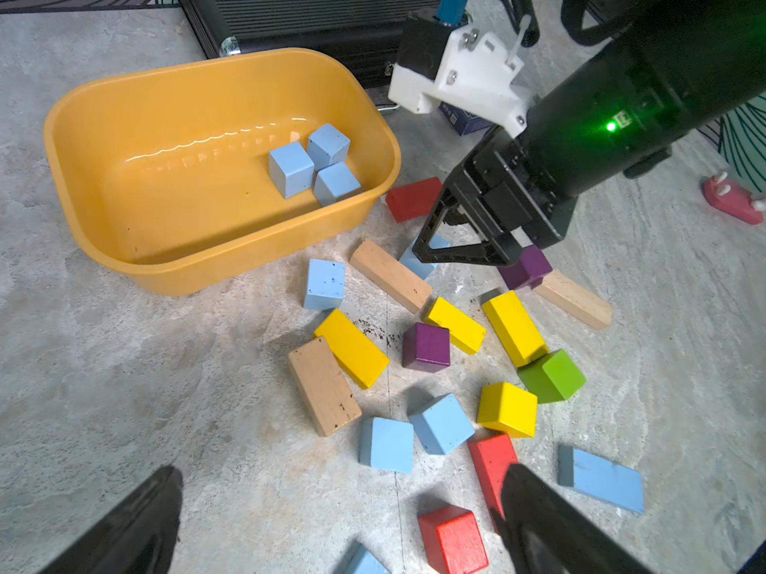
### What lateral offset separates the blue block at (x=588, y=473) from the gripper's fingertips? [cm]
right by 19.4

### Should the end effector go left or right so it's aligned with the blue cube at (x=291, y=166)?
left

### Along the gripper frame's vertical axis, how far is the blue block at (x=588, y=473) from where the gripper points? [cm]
down by 14.5

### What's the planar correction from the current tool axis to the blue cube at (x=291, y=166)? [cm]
left by 4.4, then up by 5.2

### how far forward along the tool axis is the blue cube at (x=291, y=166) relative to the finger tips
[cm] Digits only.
23.9

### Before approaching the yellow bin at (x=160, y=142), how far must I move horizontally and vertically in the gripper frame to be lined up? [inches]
left by 6.4, then up by 2.7

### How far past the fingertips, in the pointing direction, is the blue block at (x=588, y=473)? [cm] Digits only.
10.2

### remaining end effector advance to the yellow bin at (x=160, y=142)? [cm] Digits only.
25.5

